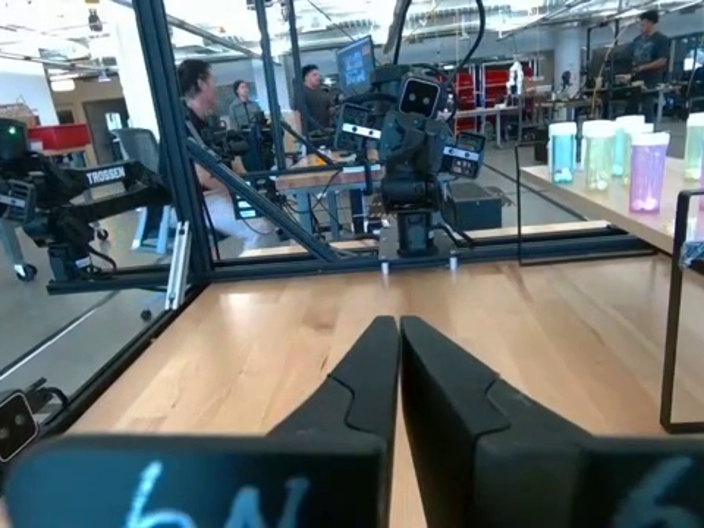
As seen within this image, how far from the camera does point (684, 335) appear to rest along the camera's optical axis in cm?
47.6

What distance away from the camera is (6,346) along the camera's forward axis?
9.170 ft

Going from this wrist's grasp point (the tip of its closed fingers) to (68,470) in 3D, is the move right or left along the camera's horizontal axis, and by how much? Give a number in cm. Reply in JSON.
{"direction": "left", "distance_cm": 3.1}

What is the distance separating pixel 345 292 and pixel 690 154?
44.7 centimetres

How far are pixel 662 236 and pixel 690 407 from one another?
14.9 cm

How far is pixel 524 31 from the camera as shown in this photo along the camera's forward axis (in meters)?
4.194

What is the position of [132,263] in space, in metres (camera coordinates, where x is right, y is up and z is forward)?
(-0.422, 0.001, 0.905)

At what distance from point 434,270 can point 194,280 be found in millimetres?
400

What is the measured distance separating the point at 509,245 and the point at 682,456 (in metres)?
0.772

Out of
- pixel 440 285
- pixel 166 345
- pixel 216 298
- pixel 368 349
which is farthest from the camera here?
pixel 216 298

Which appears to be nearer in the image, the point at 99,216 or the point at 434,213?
the point at 434,213

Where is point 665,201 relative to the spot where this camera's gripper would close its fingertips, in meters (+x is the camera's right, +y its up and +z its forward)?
(0.266, 0.073, 0.302)

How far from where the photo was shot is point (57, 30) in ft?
13.180

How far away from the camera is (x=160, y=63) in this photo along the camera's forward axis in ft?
2.278

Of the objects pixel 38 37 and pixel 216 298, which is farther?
pixel 38 37

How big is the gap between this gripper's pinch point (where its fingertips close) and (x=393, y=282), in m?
0.606

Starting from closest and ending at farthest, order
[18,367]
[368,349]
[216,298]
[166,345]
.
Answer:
[368,349]
[166,345]
[216,298]
[18,367]

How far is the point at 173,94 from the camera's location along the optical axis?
28.02 inches

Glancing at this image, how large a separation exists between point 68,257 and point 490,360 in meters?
0.727

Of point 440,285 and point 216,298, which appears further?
point 216,298

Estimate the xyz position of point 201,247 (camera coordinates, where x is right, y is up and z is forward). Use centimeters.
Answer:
(-25.4, 2.9, 79.6)

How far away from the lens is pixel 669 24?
402.3cm

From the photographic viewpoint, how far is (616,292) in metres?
0.591

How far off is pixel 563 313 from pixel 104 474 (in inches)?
23.00

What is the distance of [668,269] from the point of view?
64.2 centimetres

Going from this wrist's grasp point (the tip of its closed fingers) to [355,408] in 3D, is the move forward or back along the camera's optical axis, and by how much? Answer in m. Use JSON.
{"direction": "back", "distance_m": 0.045}

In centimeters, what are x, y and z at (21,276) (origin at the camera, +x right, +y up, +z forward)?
(-275.1, -10.4, 388.8)
